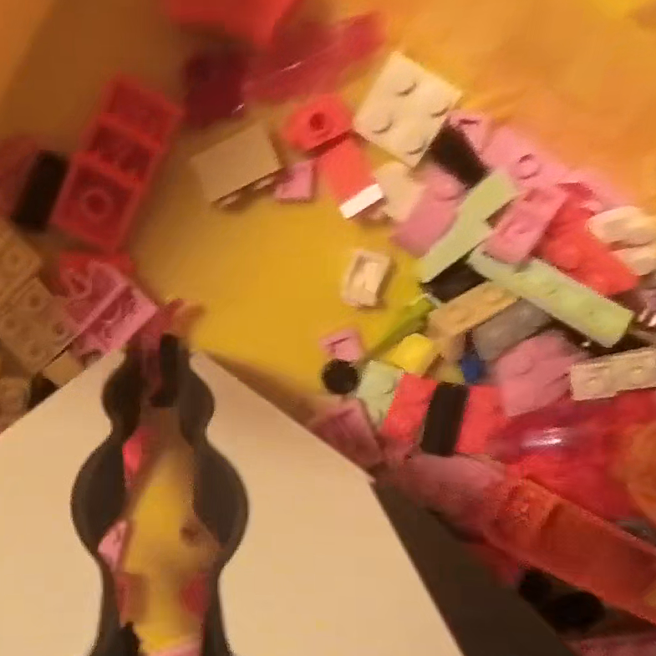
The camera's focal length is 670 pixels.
**depth from camera for pixel (40, 424)
Report lengths in meters.**
About 0.099 m from the camera.

**Depth reading at pixel (636, 29)? Report lengths in meters.**
Somewhere near 0.110 m.

**Verify: pixel (589, 302) has smaller depth from the camera than pixel (26, 550). Reply YES or NO.**
NO

**Using depth, how far is pixel (40, 424) from pixel (26, 550)? Report lengths in meters.**
Roughly 0.029 m.

